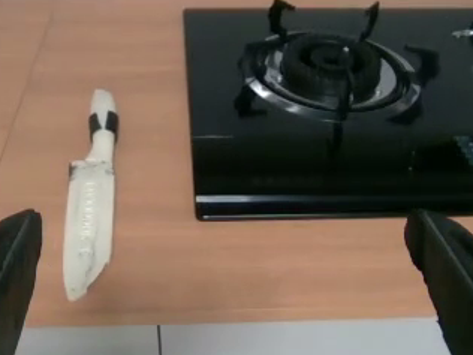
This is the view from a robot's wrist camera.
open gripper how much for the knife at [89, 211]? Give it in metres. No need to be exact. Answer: Approximately 0.04 metres.
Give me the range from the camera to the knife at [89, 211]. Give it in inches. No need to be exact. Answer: 15 inches, roughly.
